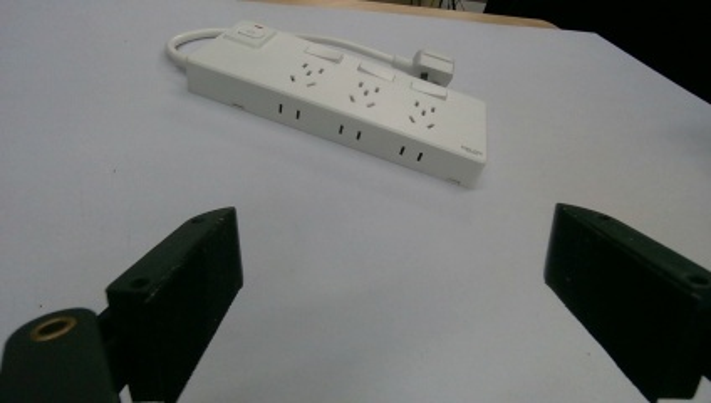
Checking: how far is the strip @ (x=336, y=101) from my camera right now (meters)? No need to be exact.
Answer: 0.25 meters
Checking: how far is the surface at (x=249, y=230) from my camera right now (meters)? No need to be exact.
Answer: 0.19 meters
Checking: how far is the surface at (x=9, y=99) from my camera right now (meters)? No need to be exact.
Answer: 0.21 meters
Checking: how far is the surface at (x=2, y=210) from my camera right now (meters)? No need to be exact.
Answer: 0.17 meters
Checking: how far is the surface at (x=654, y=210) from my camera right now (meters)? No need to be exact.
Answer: 0.29 meters
